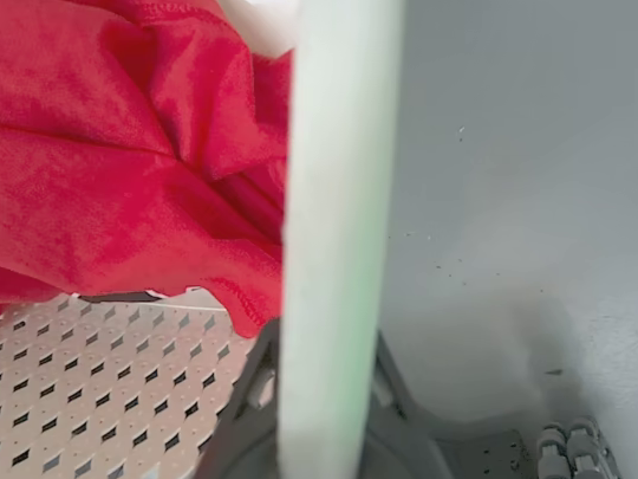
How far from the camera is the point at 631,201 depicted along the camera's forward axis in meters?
0.271

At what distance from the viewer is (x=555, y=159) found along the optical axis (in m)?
0.276

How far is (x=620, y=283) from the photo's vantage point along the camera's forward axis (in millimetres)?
283

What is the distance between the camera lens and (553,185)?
0.279 metres

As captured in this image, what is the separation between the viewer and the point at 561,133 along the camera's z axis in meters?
0.272
